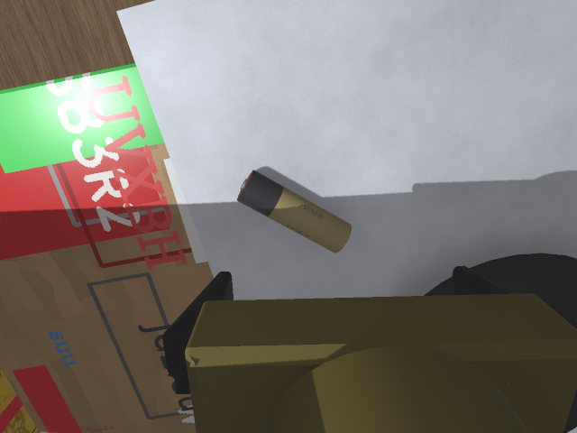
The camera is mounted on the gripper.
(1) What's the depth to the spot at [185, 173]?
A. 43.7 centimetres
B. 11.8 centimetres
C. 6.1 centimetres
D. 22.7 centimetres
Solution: D
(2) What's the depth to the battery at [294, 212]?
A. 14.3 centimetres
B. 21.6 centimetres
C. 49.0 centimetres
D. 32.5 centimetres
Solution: B
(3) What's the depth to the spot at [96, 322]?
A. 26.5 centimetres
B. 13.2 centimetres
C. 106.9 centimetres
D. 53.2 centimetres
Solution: A
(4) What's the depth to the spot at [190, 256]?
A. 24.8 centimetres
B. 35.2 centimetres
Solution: A
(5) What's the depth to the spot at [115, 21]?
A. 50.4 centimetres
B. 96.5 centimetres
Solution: B
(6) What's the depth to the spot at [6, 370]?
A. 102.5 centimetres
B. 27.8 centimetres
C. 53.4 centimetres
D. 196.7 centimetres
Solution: B
